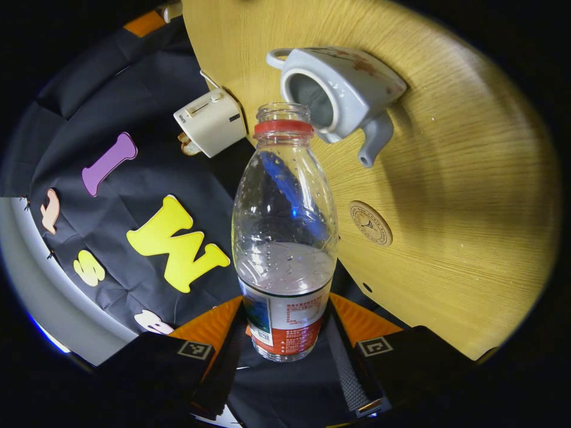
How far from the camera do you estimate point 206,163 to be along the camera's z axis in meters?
0.54

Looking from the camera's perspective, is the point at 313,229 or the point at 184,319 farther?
the point at 184,319

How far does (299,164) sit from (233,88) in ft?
1.41

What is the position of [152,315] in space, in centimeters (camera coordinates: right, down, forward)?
(-63.0, 54.0, 60.5)

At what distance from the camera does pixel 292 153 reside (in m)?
0.09

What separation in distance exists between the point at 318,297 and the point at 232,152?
56.3 centimetres

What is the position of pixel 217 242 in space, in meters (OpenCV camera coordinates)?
(-0.217, 0.101, 0.573)

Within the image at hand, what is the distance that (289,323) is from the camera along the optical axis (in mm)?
98

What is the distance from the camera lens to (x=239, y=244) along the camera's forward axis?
0.10 meters

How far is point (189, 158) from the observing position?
1.739 ft

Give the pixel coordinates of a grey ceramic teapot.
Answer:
(338,95)

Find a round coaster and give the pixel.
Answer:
(370,223)

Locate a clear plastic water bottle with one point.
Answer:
(284,238)

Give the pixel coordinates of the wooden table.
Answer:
[471, 208]

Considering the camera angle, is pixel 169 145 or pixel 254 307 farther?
pixel 169 145

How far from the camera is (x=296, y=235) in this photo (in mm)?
88

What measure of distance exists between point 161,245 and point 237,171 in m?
0.39

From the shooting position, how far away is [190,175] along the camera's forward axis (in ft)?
1.75

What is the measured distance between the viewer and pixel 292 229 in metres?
0.09

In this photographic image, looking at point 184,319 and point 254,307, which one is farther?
point 184,319

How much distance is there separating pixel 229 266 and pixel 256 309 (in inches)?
21.98
